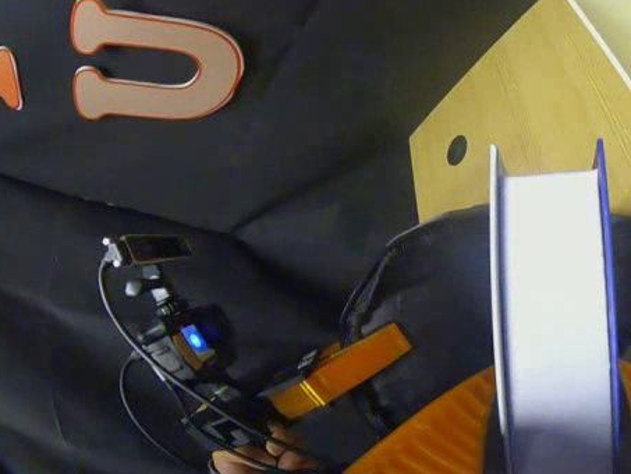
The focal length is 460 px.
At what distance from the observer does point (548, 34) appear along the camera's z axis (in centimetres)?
52.3

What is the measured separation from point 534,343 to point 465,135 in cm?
65.7

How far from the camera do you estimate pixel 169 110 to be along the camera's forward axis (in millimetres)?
727

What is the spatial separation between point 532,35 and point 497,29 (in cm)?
6.9

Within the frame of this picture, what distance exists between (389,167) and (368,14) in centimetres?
45.5

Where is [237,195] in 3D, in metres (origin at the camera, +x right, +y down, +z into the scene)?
(-0.183, -0.096, 1.012)

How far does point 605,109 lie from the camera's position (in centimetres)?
41.3

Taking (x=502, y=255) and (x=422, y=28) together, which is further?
(x=422, y=28)

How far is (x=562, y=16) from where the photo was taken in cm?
49.6

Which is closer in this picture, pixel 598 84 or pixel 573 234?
pixel 573 234

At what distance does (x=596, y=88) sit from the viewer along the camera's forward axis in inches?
16.82

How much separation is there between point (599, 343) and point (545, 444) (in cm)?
3.8

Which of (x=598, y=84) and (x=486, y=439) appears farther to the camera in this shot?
(x=598, y=84)

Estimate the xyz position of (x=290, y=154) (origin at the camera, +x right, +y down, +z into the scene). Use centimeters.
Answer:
(-5.6, -17.9, 88.8)

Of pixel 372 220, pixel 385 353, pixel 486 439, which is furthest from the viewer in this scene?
pixel 372 220

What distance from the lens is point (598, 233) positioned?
106mm

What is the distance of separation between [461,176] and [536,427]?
2.108 feet

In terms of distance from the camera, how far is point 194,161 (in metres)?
0.87

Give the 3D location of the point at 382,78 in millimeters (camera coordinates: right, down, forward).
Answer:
(97, -296, 707)

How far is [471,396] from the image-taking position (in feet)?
0.40

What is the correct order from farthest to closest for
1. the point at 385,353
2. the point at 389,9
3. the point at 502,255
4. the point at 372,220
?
the point at 372,220
the point at 389,9
the point at 385,353
the point at 502,255

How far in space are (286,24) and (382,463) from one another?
0.63 m

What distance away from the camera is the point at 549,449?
103 millimetres
